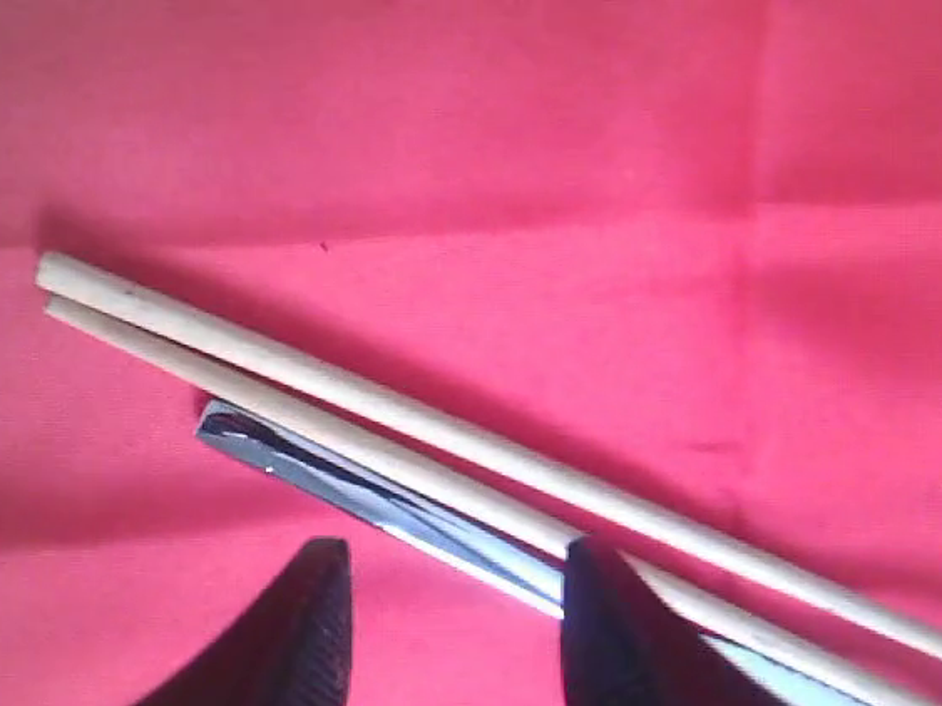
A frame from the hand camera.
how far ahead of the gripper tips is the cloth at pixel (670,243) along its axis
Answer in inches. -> Close to 2.3 inches.
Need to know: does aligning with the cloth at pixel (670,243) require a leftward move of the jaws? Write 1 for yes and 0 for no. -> 0
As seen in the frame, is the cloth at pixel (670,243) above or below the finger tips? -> In the frame, the cloth at pixel (670,243) is above the finger tips.
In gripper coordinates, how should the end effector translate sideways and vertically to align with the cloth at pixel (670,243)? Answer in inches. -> You'd move 1.6 inches right and 1.6 inches up.
